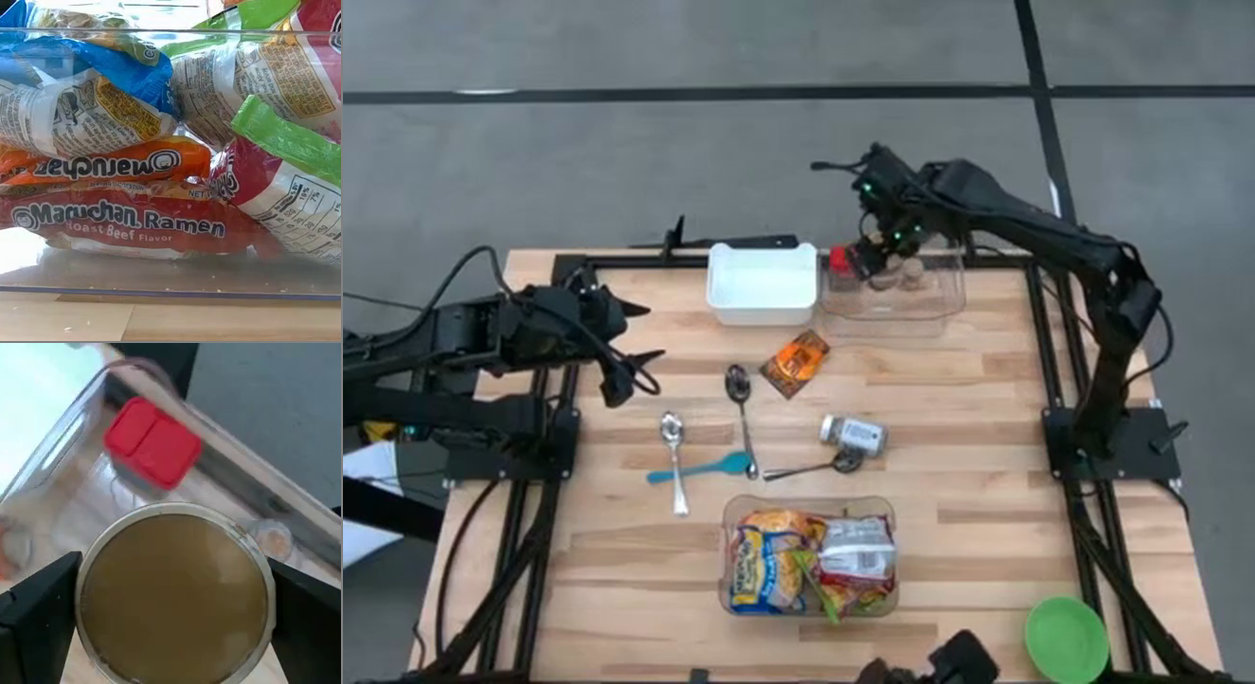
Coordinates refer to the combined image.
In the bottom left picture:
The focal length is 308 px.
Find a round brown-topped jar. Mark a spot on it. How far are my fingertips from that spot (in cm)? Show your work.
Where the fingertips would meet: pixel (170, 568), depth ≈ 10.9 cm
Round brown-topped jar: pixel (173, 591), depth ≈ 8.6 cm
Ahead = object depth − fingertip depth = 8.6 − 10.9 = -2.3 cm
Right of the fingertips ≈ -0.1 cm
Down from the fingertips ≈ 0.3 cm
Distance = √(ahead² + right² + down²) = √((-2.3)² + (-0.1)² + 0.3²) = 2.3 cm
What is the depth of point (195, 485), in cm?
30.8
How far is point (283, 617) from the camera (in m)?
0.08
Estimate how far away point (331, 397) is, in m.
1.22
